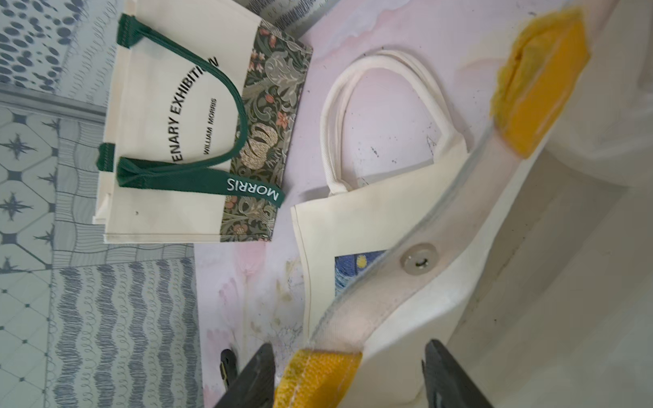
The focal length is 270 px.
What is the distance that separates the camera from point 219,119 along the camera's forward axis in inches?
17.24

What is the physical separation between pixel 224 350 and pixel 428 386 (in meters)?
0.607

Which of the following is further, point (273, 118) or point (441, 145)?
point (273, 118)

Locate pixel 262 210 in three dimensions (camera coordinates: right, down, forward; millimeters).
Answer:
(-117, 10, 518)

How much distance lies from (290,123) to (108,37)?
1.150 feet

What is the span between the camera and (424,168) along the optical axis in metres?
0.331

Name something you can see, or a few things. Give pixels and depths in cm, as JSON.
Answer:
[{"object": "green-handled cream tote", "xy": [164, 142], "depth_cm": 40.3}]

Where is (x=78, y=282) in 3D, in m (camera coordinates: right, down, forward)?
(-0.511, 0.153, 0.606)

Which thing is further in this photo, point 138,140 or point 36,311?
point 36,311

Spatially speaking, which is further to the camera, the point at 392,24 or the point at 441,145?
the point at 392,24

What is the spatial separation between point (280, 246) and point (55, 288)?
459 millimetres

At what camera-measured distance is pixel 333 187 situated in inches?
15.81

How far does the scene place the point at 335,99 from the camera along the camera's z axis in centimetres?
41.6

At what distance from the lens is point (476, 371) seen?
0.885 feet

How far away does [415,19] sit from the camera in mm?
355

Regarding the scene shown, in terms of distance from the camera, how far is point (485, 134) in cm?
8.8

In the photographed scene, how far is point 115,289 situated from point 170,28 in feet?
1.809

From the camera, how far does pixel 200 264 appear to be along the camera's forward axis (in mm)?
721
